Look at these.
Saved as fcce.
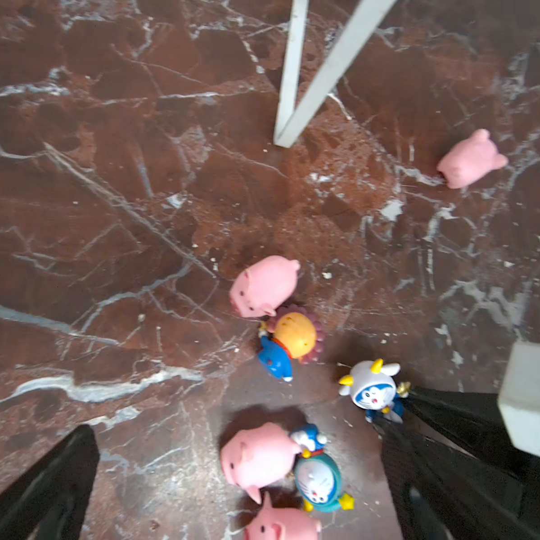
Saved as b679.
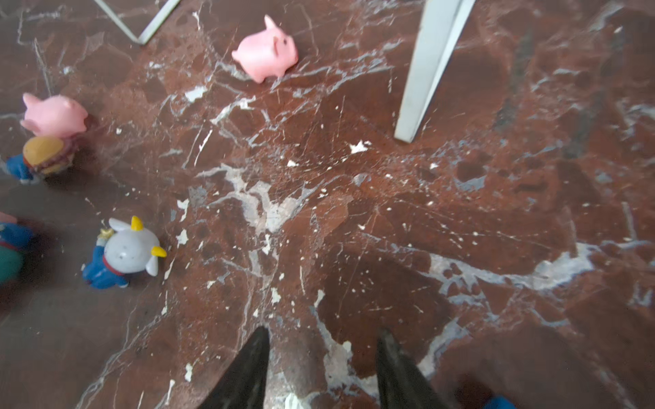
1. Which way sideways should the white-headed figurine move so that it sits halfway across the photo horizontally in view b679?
right
